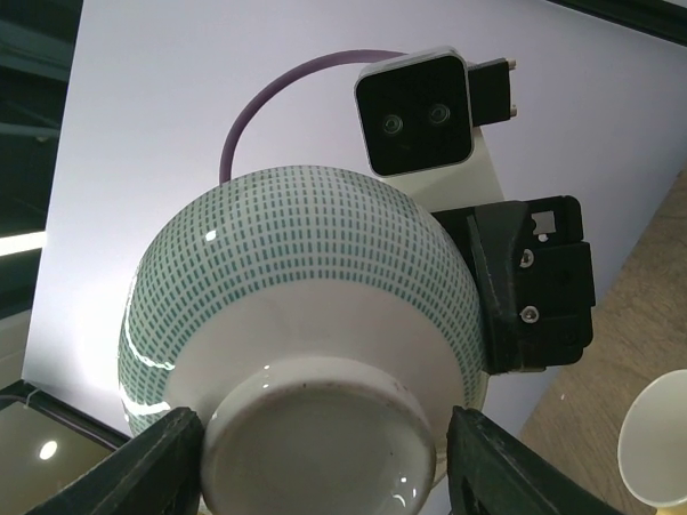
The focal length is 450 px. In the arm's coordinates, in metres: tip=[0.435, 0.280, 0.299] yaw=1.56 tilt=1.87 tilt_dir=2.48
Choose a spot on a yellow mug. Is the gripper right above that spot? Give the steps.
Yellow mug: pixel (653, 439)
Going straight down, the gripper lands at: (326, 434)
Error right in the image ≈ 0.077 m
Error up in the image ≈ 0.197 m
Image right, in the arm's axes = (cos(yaw), sin(yaw)) = (cos(1.56), sin(1.56)) = (0.011, 1.000)
Image up, in the arm's axes = (-sin(yaw), cos(yaw)) = (-1.000, 0.011)
Move = error right * image right + error up * image up = 0.077 * (0.011, 1.000) + 0.197 * (-1.000, 0.011) = (-0.196, 0.079) m
Target = tip + move = (0.435, 0.280) + (-0.196, 0.079) = (0.239, 0.359) m
Length of the move = sqrt((-0.196)^2 + 0.079^2) = 0.211 m
Lined up (within 0.02 m)? 0.211 >= 0.02, so no
